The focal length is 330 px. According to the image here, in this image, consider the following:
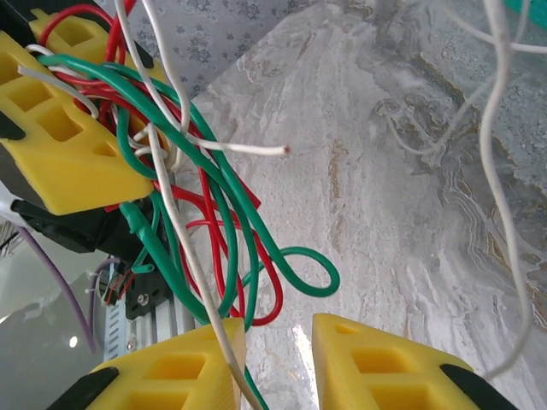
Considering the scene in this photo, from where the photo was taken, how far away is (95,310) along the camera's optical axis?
1.489 ft

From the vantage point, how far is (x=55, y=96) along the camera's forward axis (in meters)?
0.10

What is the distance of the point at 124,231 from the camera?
39.2 centimetres

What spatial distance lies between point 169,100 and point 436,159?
0.24 m

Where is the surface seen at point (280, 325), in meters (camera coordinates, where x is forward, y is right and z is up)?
(0.280, 0.005, -0.101)

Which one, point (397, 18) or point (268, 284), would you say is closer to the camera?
point (268, 284)

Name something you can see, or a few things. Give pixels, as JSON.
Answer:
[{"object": "white wire", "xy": [191, 257]}]

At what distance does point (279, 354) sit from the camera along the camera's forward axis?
0.883ft

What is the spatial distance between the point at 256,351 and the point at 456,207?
196 mm

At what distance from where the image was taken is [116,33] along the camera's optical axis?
10.4 cm

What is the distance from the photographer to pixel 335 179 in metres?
0.32

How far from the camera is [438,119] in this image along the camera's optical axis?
287 millimetres

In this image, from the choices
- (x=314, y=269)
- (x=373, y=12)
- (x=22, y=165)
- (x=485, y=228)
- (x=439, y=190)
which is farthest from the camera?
(x=373, y=12)

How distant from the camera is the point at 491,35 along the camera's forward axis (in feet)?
0.96

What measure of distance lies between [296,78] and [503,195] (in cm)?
29.5

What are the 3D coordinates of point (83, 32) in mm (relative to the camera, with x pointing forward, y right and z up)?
(116, -67, 61)

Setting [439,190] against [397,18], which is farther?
[397,18]

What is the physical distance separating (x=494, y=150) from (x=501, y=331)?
13.1 cm
